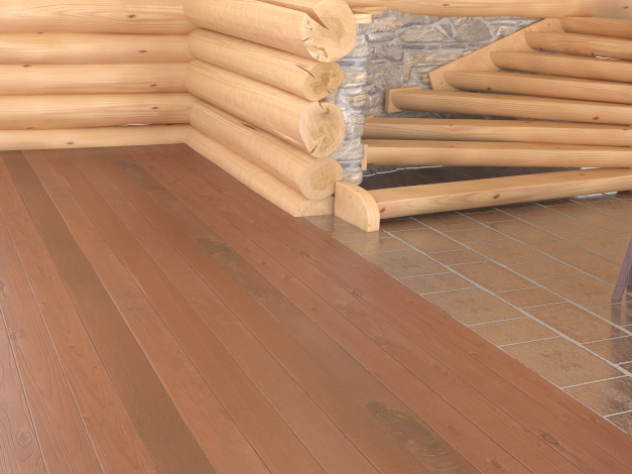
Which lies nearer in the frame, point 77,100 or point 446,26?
point 446,26

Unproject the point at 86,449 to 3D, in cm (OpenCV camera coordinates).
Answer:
(-91, 84, 352)

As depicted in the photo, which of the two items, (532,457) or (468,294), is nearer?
(532,457)

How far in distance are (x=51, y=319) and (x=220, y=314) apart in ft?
2.93

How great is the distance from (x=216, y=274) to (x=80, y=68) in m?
4.27

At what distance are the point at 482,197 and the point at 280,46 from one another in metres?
1.98

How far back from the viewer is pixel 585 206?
7.53 metres

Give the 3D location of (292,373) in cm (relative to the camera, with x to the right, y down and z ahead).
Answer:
(-11, 65, 424)

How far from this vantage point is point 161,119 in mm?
9405

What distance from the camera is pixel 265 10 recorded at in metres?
7.03

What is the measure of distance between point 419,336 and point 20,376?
79.0 inches

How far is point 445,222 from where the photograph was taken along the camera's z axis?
6.90 m

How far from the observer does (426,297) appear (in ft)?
17.4

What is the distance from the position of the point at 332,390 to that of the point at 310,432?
0.40 metres

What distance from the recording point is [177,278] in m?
5.47

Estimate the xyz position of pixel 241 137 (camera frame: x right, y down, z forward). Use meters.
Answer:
(-0.66, -0.88, 8.07)

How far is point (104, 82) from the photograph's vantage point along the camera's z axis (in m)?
9.08

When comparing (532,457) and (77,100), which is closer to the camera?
(532,457)

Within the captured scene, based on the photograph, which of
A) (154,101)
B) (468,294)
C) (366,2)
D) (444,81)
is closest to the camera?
(468,294)

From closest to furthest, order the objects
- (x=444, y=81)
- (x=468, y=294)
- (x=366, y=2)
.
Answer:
(x=468, y=294), (x=366, y=2), (x=444, y=81)

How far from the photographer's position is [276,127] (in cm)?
714

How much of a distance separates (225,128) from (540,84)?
2.94 meters

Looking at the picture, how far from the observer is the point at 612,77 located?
8111 millimetres
